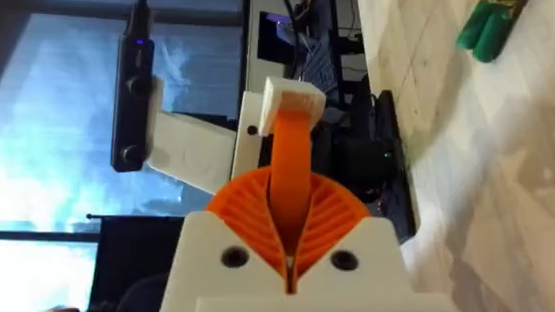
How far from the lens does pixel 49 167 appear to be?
1.746 meters

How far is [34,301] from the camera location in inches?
61.90

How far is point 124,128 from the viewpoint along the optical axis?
0.329 m

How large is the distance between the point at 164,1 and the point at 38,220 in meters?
1.336

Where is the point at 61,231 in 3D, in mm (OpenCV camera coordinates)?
(-994, 345, 1667)

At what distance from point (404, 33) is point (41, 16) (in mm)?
2212

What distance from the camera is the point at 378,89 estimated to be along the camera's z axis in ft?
1.625

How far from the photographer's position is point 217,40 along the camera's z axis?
2.030 m

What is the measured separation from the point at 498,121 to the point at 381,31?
26.9 centimetres

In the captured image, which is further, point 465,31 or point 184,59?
point 184,59

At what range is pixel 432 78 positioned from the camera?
35.9cm

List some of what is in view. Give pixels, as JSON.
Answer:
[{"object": "holder", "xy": [289, 100]}]

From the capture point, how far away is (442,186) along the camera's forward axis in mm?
338

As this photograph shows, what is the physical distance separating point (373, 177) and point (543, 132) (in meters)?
0.199

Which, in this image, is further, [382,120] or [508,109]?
[382,120]

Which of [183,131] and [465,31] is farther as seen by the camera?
[183,131]

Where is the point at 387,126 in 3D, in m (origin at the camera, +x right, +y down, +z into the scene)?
(0.132, -0.035, 0.434)

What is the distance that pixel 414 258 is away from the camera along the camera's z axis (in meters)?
0.388
